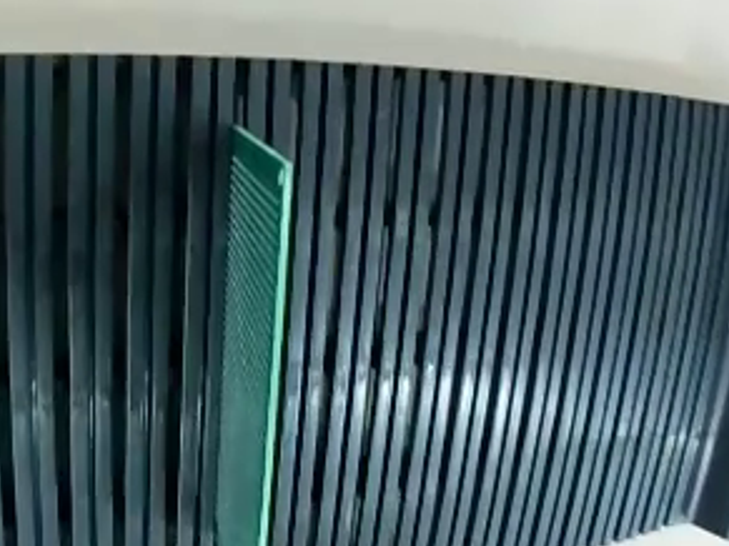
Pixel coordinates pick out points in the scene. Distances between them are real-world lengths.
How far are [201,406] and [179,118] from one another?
8.2cm

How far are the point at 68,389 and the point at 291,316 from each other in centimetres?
6.6

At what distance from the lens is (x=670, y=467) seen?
358 millimetres

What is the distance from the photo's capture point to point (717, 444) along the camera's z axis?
1.194 ft

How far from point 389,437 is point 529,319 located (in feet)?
0.21

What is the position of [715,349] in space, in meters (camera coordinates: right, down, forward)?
(0.147, 0.030, 0.354)

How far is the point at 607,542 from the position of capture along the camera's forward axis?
35.0cm

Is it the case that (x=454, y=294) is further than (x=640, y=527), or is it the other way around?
(x=640, y=527)

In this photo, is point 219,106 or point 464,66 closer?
point 219,106

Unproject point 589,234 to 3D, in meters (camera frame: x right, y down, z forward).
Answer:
(0.078, -0.014, 0.303)

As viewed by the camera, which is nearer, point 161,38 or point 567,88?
point 161,38

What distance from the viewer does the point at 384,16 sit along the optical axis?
272mm

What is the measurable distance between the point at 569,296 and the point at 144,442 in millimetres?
153

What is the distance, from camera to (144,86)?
21.8 cm

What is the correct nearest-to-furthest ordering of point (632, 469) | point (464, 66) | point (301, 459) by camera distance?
point (301, 459), point (464, 66), point (632, 469)

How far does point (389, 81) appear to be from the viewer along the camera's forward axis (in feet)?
0.83

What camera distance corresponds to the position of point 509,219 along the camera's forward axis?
0.944ft

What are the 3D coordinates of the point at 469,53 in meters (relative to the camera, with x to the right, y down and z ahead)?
(0.036, -0.072, 0.290)

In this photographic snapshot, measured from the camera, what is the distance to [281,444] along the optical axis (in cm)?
26.6

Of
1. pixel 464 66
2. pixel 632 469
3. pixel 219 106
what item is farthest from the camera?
pixel 632 469

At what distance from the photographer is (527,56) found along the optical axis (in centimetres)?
30.1

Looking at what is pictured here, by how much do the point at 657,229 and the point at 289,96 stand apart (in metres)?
0.15

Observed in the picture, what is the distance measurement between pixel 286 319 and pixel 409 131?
2.56 inches
